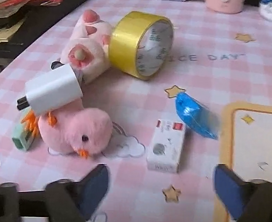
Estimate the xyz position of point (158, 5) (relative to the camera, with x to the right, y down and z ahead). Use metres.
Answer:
(0.046, -0.237, 0.555)

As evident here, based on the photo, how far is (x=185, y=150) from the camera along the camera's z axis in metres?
0.264

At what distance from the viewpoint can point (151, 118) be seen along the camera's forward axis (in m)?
0.299

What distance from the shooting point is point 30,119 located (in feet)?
0.862

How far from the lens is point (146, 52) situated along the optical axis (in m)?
0.331

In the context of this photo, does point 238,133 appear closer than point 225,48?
Yes

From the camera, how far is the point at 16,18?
52.1 centimetres

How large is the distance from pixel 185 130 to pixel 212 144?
3.5 cm

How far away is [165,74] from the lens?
1.175ft

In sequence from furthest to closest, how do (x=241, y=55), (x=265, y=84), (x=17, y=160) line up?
(x=241, y=55), (x=265, y=84), (x=17, y=160)

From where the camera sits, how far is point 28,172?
25.6cm

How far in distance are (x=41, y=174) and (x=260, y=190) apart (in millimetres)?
227

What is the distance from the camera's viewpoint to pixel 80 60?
0.309 meters

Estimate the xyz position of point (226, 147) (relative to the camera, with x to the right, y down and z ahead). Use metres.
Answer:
(0.094, 0.038, 0.260)

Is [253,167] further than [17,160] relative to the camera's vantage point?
No

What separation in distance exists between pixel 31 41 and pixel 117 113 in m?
0.289

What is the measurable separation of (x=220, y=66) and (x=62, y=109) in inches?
9.36
